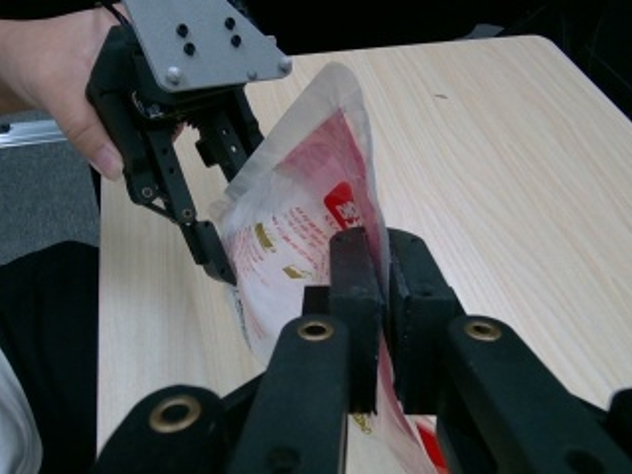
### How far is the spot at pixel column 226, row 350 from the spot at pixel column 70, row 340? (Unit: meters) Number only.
0.172

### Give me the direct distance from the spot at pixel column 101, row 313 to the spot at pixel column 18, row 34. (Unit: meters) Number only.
0.196

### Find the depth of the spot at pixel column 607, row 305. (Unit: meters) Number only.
0.355

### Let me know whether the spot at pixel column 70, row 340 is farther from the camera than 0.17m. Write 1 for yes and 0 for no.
1

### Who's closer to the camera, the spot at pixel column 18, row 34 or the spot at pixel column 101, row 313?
spot at pixel column 18, row 34

